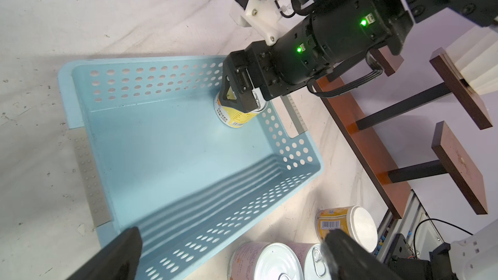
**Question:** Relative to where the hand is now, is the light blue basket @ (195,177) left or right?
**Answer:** left

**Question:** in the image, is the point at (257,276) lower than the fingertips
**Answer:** yes

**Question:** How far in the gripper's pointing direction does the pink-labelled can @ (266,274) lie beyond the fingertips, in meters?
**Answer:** 0.067

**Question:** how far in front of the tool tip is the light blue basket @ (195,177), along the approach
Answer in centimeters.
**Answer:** 16.2

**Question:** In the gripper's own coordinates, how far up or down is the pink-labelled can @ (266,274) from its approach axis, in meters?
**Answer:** down 0.152

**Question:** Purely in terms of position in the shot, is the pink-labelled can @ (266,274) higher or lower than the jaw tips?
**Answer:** lower

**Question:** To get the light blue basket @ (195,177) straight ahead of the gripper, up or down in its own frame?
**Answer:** down

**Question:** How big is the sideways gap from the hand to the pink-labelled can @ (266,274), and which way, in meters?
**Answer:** right 0.036

